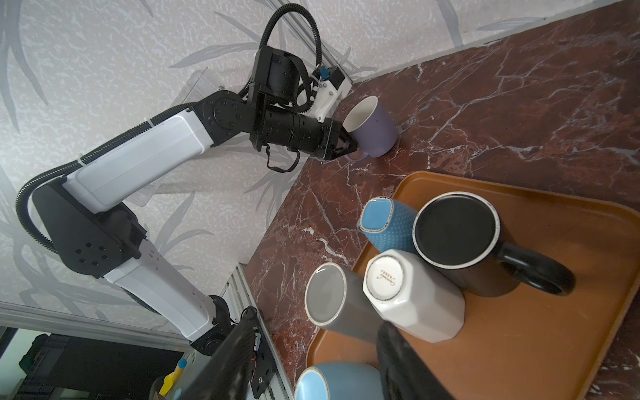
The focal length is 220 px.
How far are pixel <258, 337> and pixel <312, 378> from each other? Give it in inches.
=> 12.1 inches
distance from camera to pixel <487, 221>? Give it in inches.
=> 8.2 inches
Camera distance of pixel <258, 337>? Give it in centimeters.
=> 51.8 centimeters
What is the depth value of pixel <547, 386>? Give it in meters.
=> 0.202 meters
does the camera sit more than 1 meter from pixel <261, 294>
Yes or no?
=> no
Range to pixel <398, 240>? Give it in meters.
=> 0.288 meters
